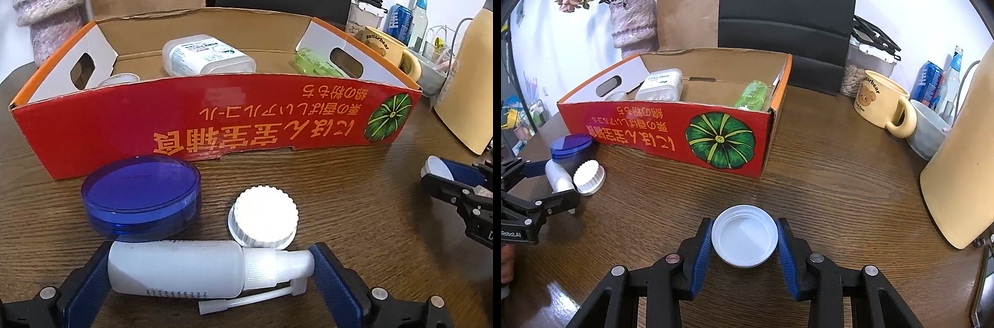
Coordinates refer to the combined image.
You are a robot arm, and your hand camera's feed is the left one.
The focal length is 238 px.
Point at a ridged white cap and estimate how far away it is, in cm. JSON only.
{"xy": [262, 220], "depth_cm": 12.2}
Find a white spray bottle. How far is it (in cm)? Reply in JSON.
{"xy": [191, 273], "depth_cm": 9.2}
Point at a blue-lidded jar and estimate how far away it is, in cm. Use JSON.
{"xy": [140, 197], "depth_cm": 10.9}
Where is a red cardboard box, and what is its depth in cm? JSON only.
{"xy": [216, 128], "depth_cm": 14.3}
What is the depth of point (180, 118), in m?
0.132
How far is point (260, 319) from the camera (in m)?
0.101
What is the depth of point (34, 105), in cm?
10.1
